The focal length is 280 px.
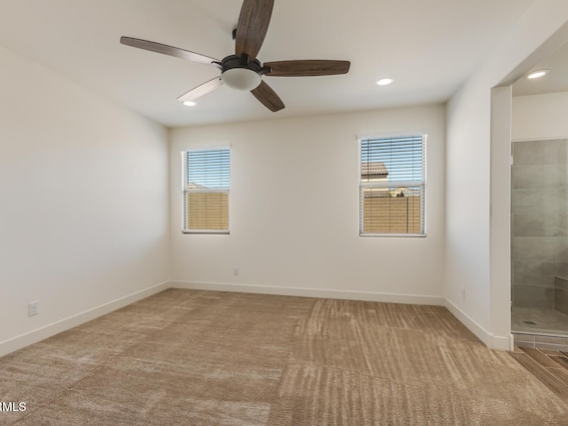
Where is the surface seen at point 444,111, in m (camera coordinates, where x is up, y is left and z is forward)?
(1.33, -2.09, 3.72)

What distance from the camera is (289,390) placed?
192cm

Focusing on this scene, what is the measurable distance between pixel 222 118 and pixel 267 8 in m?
2.79

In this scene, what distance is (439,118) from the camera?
3740 mm

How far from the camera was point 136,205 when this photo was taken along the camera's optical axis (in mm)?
3852

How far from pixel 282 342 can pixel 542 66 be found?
11.8 ft

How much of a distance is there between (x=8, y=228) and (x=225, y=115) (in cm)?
274

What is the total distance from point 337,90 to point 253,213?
208cm

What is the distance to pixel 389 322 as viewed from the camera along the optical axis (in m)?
3.15

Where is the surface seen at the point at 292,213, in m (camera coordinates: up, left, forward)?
(-0.01, -0.13, 4.15)

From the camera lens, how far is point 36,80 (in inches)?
99.8

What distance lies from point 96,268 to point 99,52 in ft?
7.59

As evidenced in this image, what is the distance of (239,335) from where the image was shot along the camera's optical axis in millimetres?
2781

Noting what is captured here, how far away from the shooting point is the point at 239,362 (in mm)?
2267

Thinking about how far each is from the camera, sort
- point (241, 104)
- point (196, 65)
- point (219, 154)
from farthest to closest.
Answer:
point (219, 154)
point (241, 104)
point (196, 65)

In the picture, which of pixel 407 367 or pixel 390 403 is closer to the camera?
pixel 390 403

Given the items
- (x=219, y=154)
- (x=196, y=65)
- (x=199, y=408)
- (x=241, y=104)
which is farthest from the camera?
(x=219, y=154)

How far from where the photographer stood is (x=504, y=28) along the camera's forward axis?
2.22 meters

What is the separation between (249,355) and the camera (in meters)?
2.38

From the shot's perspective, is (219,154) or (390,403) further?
(219,154)

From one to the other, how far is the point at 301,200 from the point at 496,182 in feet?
7.40

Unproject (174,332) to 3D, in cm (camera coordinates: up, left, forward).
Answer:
(-123, 114, 282)

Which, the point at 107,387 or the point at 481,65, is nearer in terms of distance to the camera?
the point at 107,387
